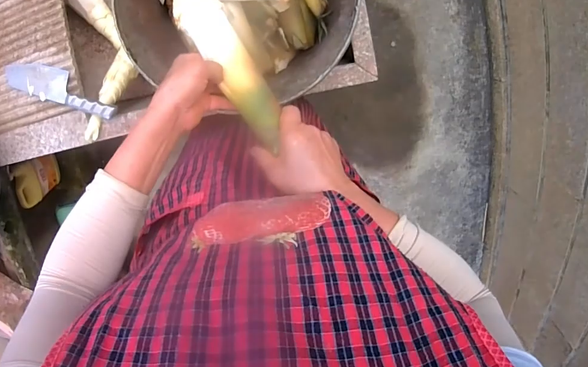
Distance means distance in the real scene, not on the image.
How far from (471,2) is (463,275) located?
114.3 centimetres

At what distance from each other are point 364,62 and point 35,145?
64.3 cm

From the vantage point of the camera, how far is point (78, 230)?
306 mm

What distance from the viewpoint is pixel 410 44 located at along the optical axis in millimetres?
1181

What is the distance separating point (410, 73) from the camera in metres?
1.228

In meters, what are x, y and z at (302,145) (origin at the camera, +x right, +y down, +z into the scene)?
(0.009, -0.038, 0.370)

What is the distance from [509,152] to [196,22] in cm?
131.4

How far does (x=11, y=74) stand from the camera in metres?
0.537

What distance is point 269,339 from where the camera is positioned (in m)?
0.205

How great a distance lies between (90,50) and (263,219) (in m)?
0.665

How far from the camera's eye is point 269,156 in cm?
39.7

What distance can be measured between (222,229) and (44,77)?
1.644 feet

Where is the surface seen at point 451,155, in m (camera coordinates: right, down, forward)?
(0.633, -0.092, 1.392)

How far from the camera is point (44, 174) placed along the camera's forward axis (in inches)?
37.68

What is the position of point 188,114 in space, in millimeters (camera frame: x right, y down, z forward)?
(-111, -71, 374)

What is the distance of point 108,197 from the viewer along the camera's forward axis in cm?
31.8

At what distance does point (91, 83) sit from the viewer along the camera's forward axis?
0.751 m
